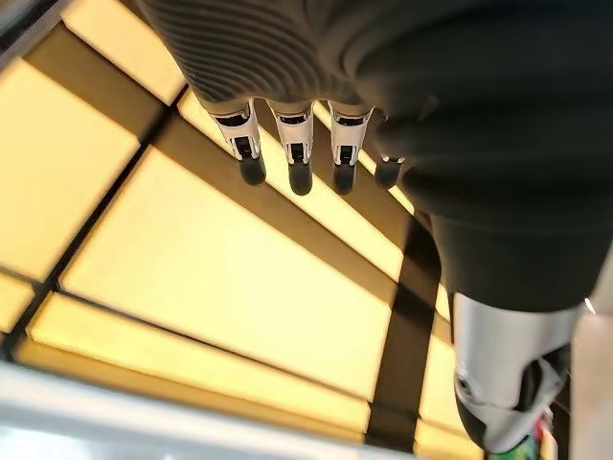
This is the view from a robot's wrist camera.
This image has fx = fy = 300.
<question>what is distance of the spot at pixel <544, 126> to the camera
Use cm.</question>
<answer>5.3 cm.</answer>
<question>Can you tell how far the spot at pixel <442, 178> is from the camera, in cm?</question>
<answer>Its depth is about 6.8 cm.</answer>
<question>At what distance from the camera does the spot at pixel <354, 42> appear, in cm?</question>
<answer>I'd say 6.1 cm.</answer>
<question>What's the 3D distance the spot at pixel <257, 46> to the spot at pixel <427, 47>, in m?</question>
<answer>Straight line: 0.043 m.</answer>
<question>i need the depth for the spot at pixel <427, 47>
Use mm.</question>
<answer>Maybe 53 mm.</answer>
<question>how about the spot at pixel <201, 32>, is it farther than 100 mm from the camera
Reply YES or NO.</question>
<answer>NO</answer>
